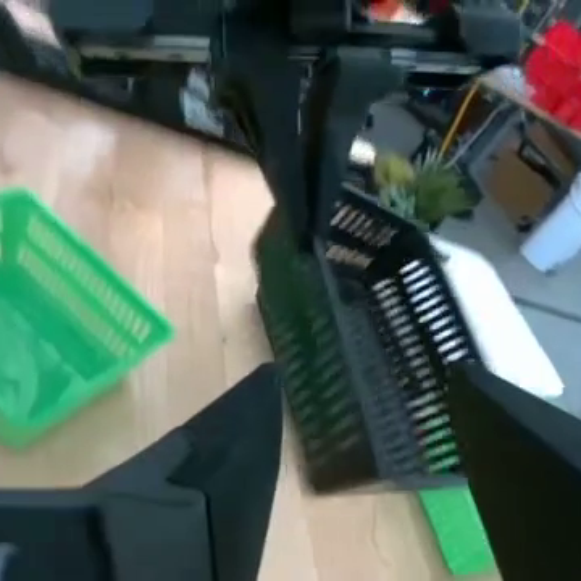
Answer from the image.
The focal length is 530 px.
> What is the separation between the fingertips and the basket at (2, 299)? Round it. Spell it out.
Thirty-two centimetres
